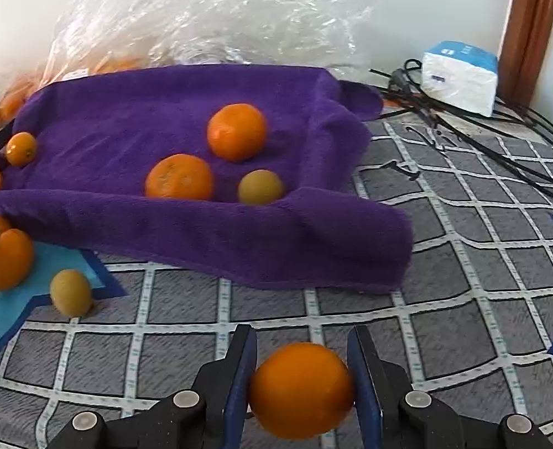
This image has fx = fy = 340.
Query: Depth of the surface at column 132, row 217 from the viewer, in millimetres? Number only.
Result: 167
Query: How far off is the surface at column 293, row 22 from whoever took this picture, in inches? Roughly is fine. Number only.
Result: 14
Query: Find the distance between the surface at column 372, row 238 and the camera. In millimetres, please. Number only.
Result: 150
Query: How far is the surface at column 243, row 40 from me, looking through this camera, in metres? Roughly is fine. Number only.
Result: 0.35
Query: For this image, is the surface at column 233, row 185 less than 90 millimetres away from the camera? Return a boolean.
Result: False
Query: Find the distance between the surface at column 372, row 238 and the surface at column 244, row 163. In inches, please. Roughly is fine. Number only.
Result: 5
